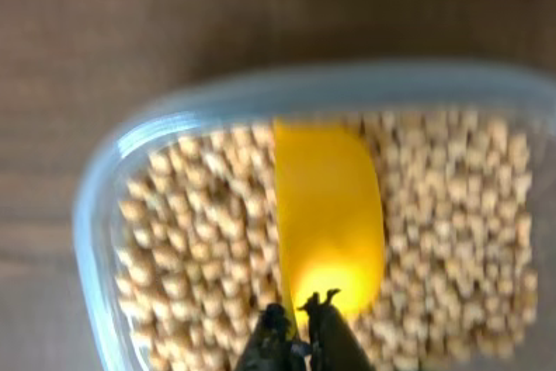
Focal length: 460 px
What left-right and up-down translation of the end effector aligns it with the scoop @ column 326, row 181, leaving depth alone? 1.1 cm to the right, then 1.7 cm up
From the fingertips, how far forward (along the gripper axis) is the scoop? 4.7 cm
